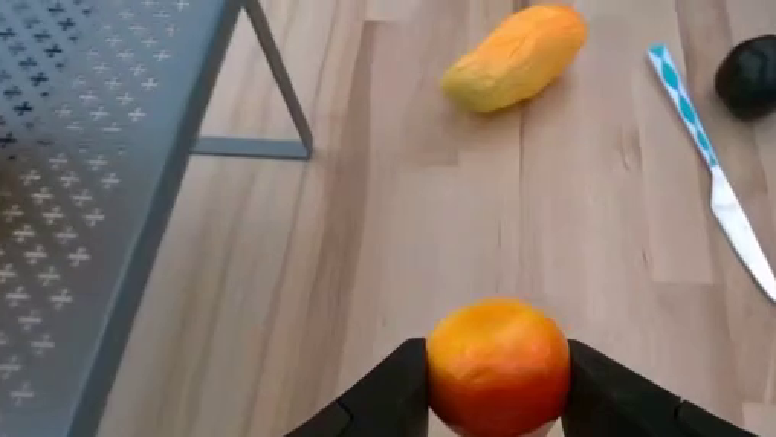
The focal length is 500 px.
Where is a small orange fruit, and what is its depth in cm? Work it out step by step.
Pixel: (497, 369)
Opposite edges: (428, 374), (563, 410)
Apparent size = sqrt((563 - 428)**2 + (410 - 374)**2) = 140 px
Physical size ~ 2.6 cm
Depth = focal length * physical size / apparent size = 500 * 2.6 / 140 = 9.3 cm
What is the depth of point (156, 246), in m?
0.183
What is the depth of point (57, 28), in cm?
21.4
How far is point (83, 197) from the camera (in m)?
0.179
